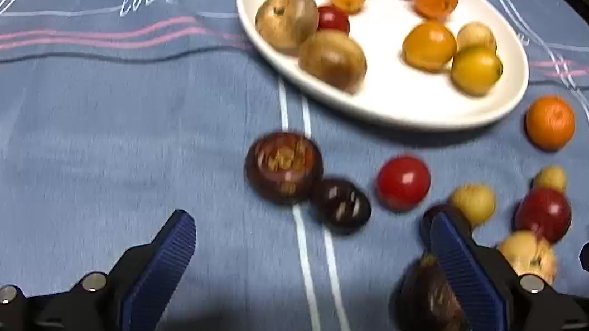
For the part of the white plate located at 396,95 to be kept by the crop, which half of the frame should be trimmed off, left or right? left
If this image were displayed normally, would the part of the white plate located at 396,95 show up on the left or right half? right
